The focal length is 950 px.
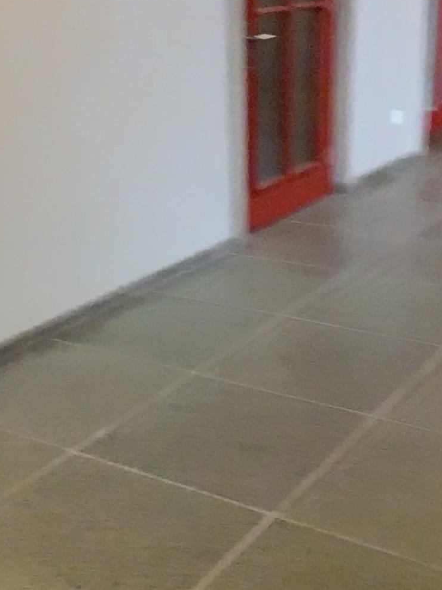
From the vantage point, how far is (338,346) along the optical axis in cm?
358

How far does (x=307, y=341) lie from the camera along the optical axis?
363 centimetres

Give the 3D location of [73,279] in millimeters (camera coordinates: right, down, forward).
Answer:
(-615, -67, 3967)

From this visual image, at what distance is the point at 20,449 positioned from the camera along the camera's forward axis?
9.32 ft

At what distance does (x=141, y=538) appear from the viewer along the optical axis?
7.84 feet

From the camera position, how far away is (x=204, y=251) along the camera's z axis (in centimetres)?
476

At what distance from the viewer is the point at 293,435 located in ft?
9.51

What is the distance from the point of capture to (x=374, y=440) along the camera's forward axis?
2.87 meters

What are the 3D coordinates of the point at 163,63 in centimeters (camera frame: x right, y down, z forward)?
(-26, -105, 436)

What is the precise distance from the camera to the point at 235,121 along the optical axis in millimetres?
4973

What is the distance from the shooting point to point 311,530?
2.42m

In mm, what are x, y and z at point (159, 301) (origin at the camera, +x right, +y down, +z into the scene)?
(-267, 28, 4108)
